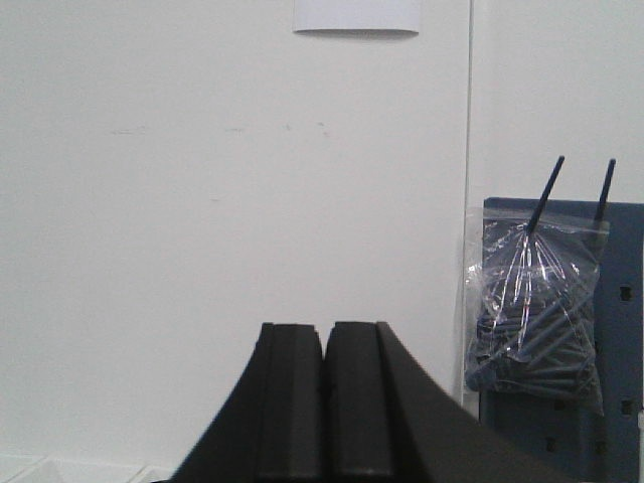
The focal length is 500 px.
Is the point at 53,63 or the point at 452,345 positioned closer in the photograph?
the point at 452,345

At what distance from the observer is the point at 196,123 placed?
83.0 centimetres

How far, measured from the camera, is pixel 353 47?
826 millimetres

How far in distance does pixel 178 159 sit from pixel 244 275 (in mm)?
222

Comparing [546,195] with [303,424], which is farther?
[546,195]

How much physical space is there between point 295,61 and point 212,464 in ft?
2.693

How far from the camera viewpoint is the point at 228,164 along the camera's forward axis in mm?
822

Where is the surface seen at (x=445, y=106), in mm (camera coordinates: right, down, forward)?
(202, -194, 813)

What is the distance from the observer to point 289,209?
812mm

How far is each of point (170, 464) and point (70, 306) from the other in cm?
29.8

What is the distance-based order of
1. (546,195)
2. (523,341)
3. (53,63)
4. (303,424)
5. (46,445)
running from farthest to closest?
1. (53,63)
2. (46,445)
3. (546,195)
4. (523,341)
5. (303,424)

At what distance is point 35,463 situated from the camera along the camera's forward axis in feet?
2.533

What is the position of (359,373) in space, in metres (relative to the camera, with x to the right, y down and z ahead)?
(0.007, 0.027, 0.091)

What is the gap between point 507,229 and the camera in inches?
29.79

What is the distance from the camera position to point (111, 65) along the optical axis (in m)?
0.844

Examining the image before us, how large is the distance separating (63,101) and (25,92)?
0.070m

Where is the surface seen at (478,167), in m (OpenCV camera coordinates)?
(0.250, -0.092, 0.793)

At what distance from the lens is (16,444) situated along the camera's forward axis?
79.4cm

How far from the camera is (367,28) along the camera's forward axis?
0.815 m

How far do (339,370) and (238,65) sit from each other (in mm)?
810

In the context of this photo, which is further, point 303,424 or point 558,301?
point 558,301

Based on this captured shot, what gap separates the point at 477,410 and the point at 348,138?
0.466 meters

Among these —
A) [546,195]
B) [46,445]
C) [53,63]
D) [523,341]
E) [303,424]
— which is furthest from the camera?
[53,63]
